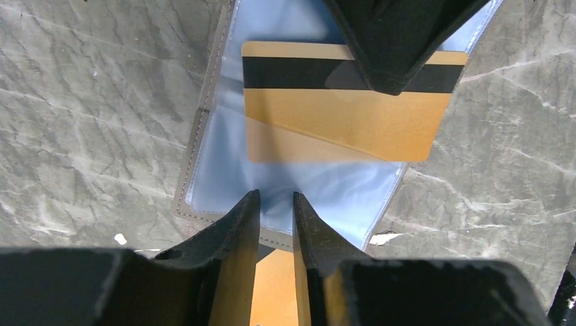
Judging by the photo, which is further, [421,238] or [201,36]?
[421,238]

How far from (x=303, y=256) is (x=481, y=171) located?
0.125 metres

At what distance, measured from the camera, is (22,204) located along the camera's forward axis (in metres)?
0.158

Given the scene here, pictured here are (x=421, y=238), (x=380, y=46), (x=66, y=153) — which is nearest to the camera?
(x=380, y=46)

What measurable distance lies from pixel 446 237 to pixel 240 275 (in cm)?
13.2

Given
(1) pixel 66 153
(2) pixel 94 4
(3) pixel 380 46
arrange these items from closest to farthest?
(3) pixel 380 46
(2) pixel 94 4
(1) pixel 66 153

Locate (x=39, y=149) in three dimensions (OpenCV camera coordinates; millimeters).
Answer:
(-118, -6, 146)

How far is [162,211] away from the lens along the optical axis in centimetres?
16.1

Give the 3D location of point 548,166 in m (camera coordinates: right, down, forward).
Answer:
(0.133, 0.002, 0.155)

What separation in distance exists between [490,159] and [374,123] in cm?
6.9

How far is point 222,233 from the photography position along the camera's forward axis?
9.2 centimetres

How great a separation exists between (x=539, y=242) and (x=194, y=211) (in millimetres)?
194

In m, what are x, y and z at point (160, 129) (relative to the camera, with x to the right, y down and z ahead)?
(-0.059, -0.016, 0.143)

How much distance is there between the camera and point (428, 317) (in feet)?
0.098

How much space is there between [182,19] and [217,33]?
0.048ft

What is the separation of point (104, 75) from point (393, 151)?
0.433 feet

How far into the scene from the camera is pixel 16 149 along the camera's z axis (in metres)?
0.146

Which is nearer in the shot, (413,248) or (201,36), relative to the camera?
(201,36)

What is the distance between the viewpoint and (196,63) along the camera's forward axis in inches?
5.21

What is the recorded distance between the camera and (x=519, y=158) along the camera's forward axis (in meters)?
0.153

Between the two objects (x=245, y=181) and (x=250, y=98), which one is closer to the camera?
(x=250, y=98)

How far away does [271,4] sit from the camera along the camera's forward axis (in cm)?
12.0

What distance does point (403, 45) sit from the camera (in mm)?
101
